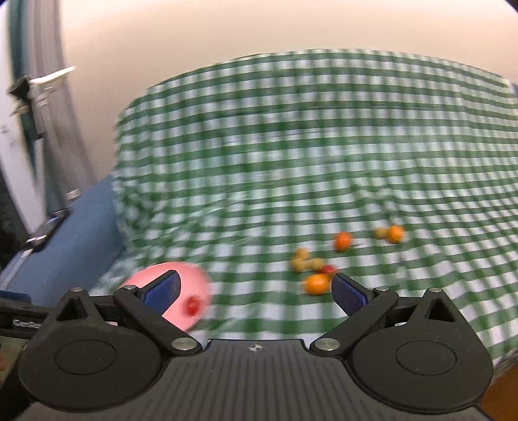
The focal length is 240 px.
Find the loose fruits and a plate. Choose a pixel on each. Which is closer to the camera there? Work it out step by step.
Loose fruits: pixel (316, 283), depth ~ 38.8 cm
Plate: pixel (194, 282), depth ~ 44.6 cm
Comparison: 38.8 < 44.6
Closer: loose fruits
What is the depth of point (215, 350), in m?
0.055
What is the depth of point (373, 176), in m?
0.656
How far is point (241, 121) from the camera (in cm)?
69.7
